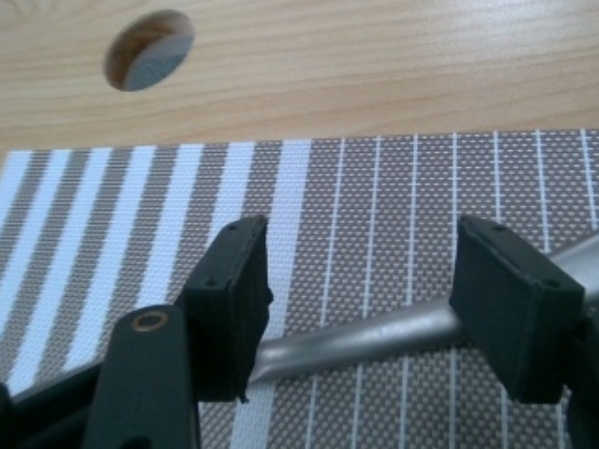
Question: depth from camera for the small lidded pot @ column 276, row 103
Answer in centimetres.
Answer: No small lidded pot in view

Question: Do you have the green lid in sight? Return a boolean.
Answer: False

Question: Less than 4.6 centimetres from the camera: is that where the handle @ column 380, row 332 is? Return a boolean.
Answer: False

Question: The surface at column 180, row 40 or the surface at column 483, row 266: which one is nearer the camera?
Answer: The surface at column 483, row 266

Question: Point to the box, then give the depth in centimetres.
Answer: Can't see any box

